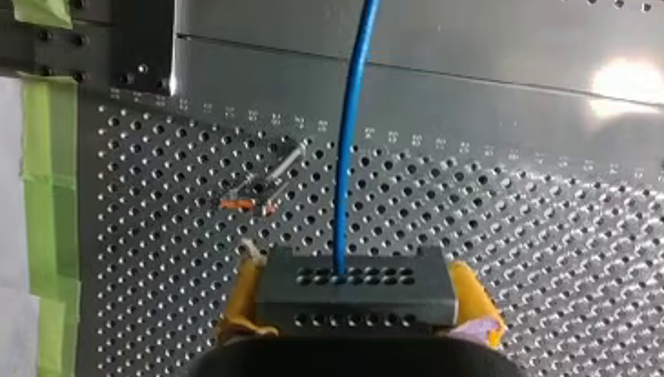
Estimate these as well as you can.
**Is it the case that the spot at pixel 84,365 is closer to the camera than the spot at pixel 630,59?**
Nope

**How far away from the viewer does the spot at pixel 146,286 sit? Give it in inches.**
20.7 in

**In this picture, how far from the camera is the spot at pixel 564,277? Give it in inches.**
18.5 in

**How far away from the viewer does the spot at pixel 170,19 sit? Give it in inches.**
17.7 in

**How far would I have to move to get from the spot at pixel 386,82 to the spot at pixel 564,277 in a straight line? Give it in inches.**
9.0 in

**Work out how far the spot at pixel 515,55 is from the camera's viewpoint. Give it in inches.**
16.8 in

